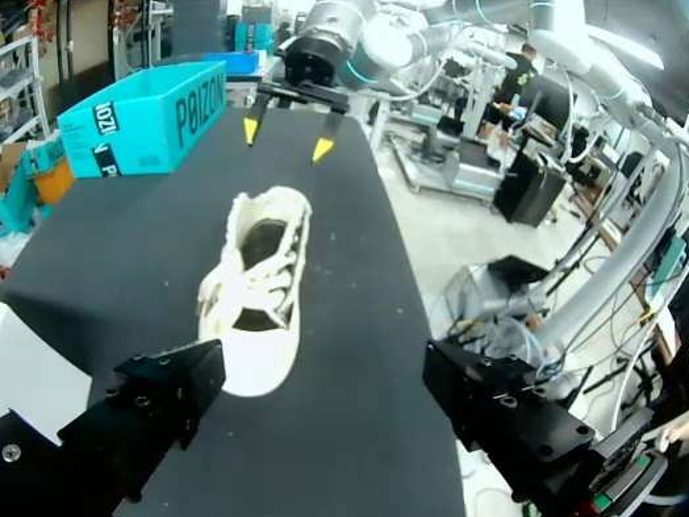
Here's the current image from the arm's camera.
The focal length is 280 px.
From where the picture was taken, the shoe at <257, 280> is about 9.1 inches away.
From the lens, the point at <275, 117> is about 27.2 inches away.
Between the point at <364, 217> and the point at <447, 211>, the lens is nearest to the point at <364, 217>.
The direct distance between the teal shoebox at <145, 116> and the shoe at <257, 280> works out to 14.8 inches.
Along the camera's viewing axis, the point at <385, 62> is 16.9 inches out.
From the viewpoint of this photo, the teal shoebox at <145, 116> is 13.1 inches away.
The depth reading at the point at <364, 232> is 16.7 inches.
